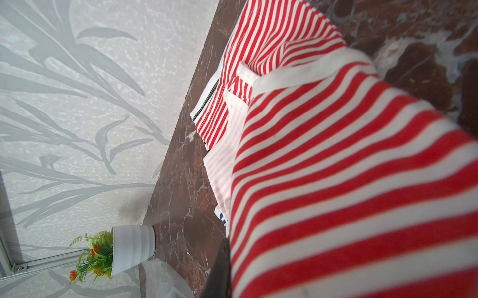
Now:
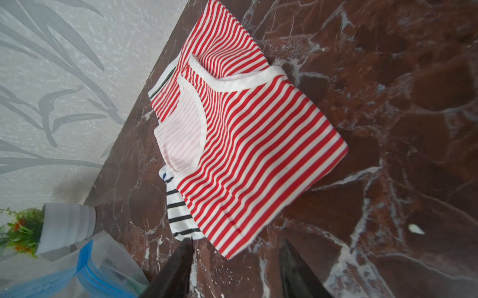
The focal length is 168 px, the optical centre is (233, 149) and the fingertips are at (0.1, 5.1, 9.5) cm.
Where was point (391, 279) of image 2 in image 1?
out of view
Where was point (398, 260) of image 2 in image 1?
out of view
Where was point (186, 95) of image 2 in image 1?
[236, 114]
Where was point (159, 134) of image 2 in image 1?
[209, 165]
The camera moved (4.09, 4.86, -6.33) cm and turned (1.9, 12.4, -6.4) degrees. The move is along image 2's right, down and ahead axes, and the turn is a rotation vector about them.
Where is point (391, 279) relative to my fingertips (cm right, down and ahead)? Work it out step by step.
Match in image 1: out of view, so can't triangulate
Depth by eye: about 12.7 cm
Right of the camera: about 12.0 cm
Down from the camera: about 9.2 cm
From the fingertips = (right, down, depth) - fingertips = (12.0, 9.2, 12.7) - (0.1, 5.1, 9.5) = (11.9, 4.1, 3.2) cm
Would the fingertips close on that exact spot? no
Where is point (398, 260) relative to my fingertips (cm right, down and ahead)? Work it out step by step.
Match in image 1: out of view, so can't triangulate
Depth by eye: about 12.6 cm
Right of the camera: about 12.4 cm
Down from the camera: about 7.8 cm
From the fingertips = (right, down, depth) - fingertips = (12.4, 7.8, 12.6) - (0.1, 5.1, 9.5) = (12.3, 2.7, 3.1) cm
Would the fingertips close on that exact spot? no
